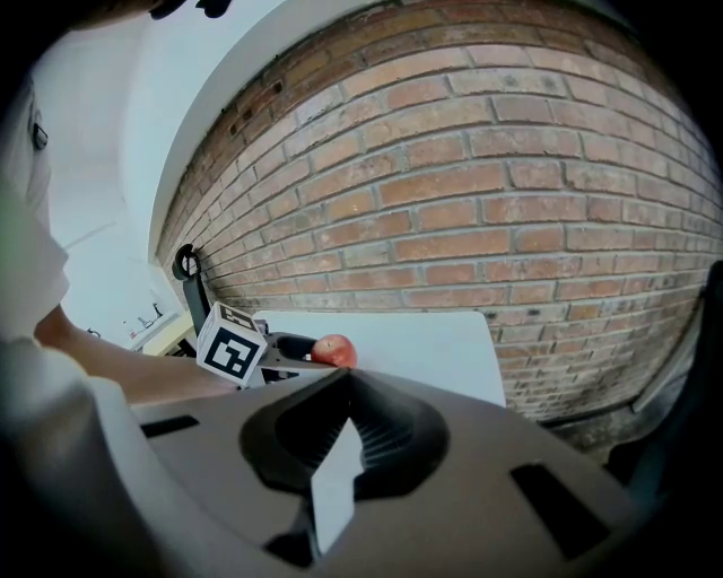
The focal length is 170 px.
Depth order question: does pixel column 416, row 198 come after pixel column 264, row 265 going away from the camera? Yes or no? No.
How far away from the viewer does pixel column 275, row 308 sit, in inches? Around 24.6 inches.
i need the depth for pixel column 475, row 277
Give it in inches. The depth is 12.1 inches.
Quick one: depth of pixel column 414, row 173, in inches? That's 10.3 inches.
